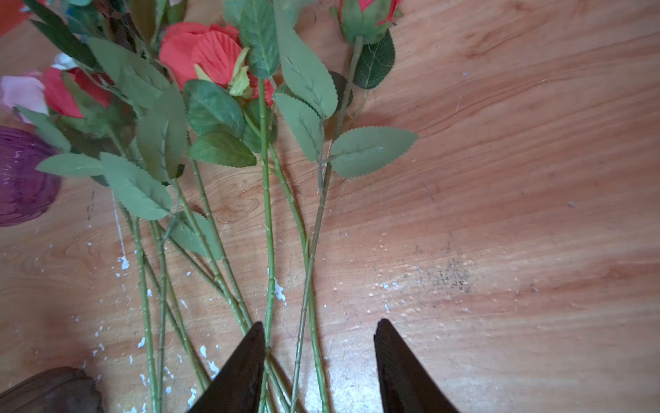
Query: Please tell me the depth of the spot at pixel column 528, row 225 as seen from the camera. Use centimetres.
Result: Looks like 16 centimetres.
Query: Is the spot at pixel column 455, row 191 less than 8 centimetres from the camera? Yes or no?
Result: No
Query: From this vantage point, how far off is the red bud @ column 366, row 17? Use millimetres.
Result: The depth is 164 millimetres.
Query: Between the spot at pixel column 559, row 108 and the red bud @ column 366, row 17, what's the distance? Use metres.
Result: 0.15 metres
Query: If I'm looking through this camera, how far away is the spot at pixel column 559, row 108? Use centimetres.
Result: I'd estimate 16 centimetres.
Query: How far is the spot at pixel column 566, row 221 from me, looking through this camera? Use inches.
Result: The spot at pixel column 566, row 221 sits about 6 inches away.
